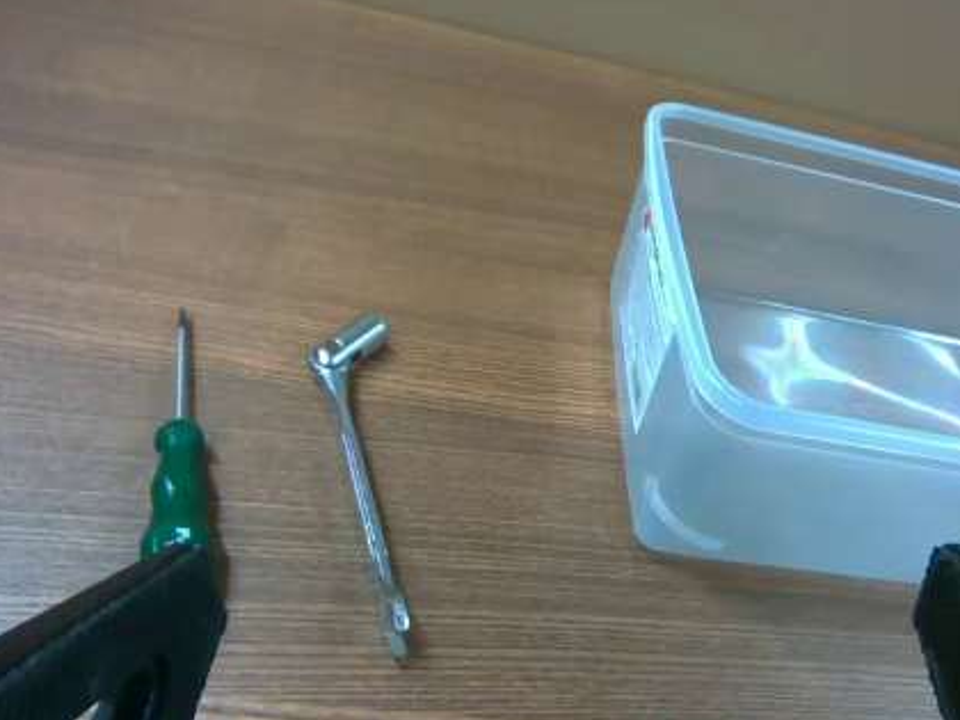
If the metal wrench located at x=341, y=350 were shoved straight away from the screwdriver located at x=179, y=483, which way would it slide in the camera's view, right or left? right
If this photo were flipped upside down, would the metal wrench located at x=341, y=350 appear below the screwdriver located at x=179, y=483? yes
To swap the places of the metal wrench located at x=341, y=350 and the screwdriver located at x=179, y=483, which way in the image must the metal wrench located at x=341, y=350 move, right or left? left
